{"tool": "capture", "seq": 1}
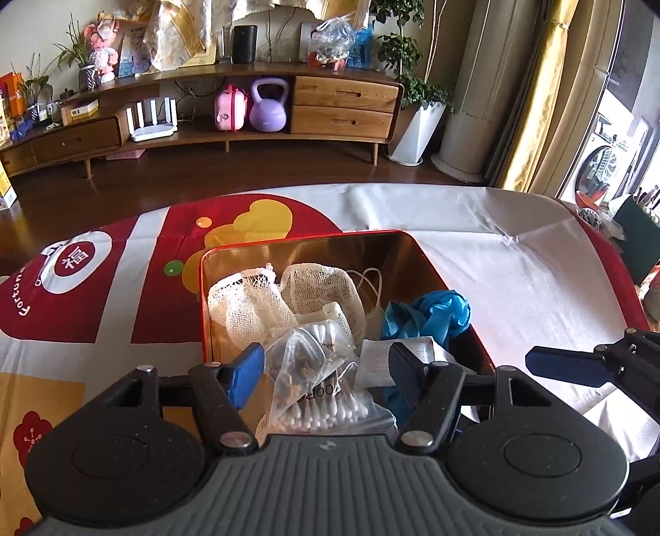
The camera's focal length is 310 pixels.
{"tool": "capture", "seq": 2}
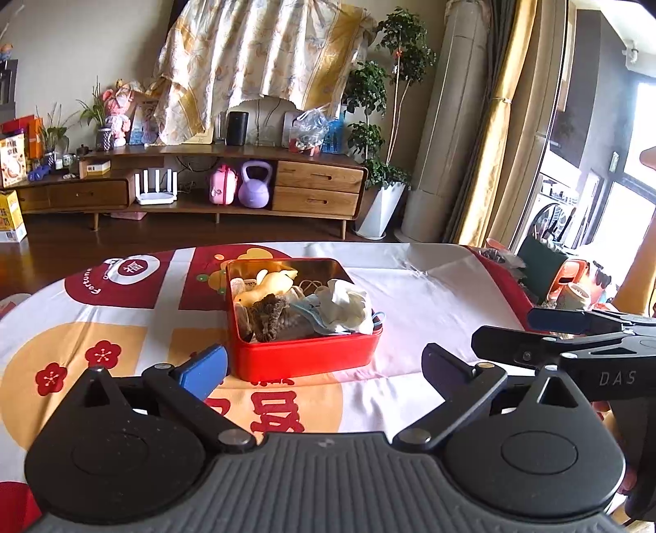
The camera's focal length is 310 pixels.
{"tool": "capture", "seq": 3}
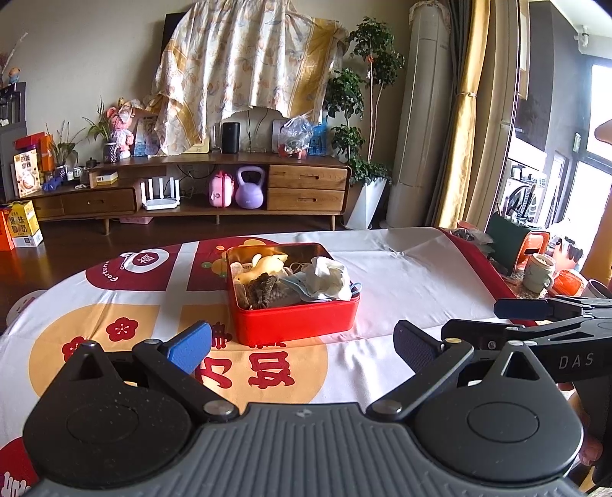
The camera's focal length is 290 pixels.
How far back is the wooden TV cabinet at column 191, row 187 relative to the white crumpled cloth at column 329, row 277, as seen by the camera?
147.2cm

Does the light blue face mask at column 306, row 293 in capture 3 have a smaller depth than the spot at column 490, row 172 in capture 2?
Yes

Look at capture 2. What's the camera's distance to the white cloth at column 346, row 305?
35.8cm

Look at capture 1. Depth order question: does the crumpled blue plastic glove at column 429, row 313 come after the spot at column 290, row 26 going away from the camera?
No

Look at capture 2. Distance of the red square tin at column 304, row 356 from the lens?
33.9cm

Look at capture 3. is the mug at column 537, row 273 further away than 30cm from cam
Yes

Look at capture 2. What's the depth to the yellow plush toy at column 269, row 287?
43.3cm

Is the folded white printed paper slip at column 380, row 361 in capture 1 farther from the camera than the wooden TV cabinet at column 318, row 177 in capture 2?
No

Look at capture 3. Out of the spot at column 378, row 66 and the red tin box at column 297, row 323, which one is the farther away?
The spot at column 378, row 66

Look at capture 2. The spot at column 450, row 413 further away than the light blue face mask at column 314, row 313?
No

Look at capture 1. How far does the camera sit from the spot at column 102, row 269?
26.7cm

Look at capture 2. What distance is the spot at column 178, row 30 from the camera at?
112.4cm

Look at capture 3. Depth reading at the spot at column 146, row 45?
130.3cm

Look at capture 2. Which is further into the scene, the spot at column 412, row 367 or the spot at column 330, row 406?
The spot at column 412, row 367

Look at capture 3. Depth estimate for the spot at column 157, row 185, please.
166.1cm

